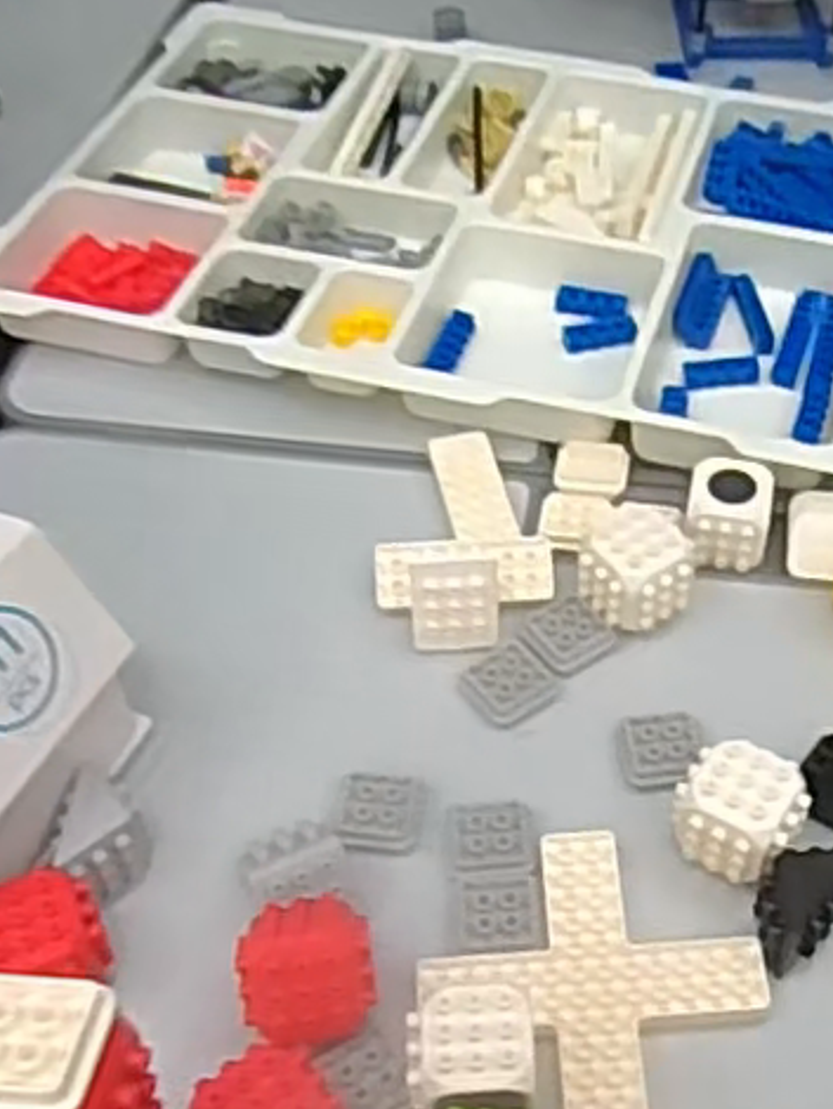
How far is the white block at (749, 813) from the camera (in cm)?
44.6
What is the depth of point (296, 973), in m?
0.390
